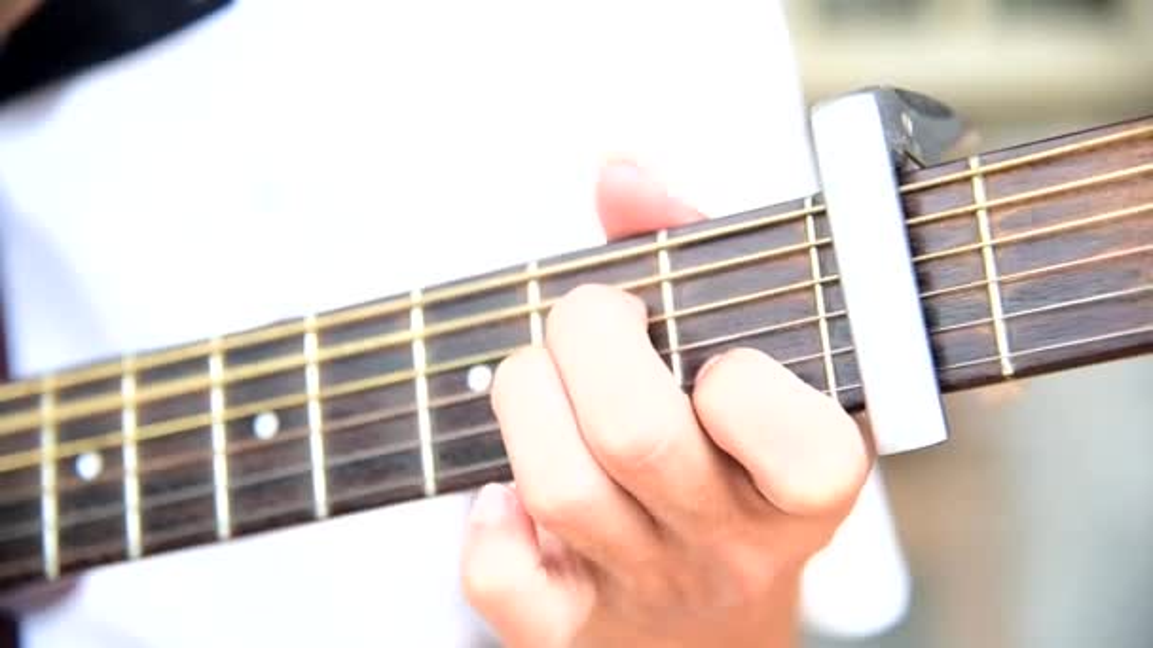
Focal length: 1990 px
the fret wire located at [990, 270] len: 0.04 metres
